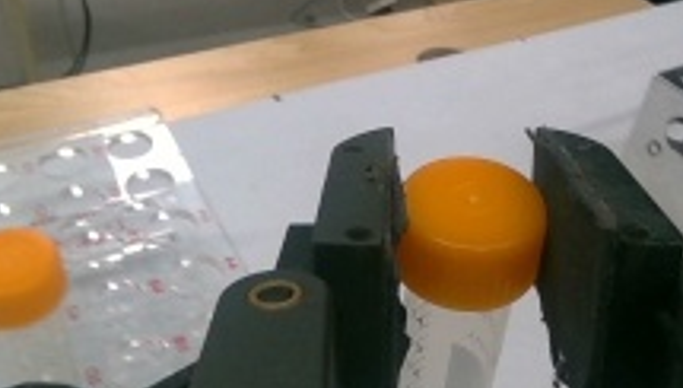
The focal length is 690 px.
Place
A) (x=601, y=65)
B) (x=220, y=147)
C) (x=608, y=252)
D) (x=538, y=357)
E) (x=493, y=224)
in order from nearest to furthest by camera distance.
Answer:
(x=608, y=252)
(x=493, y=224)
(x=538, y=357)
(x=220, y=147)
(x=601, y=65)

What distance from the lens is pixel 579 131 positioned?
1.368 ft

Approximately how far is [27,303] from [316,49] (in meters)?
0.39

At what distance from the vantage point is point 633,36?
0.52 meters

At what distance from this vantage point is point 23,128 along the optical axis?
417 millimetres

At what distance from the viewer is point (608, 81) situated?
1.529ft

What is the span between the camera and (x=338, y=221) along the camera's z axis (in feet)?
0.27

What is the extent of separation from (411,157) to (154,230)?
185 millimetres

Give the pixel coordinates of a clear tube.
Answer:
(471,230)

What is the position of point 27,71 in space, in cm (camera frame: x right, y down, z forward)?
(-70.3, -27.6, 159.6)

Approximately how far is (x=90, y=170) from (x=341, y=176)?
0.608 ft

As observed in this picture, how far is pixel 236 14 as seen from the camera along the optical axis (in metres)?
1.96

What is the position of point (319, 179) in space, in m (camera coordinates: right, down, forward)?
(-0.011, -0.008, 0.367)

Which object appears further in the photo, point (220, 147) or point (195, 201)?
point (220, 147)

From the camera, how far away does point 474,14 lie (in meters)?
0.57

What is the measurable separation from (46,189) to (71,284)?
0.156 ft

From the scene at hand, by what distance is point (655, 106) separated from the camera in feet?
1.10

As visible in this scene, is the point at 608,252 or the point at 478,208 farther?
the point at 478,208
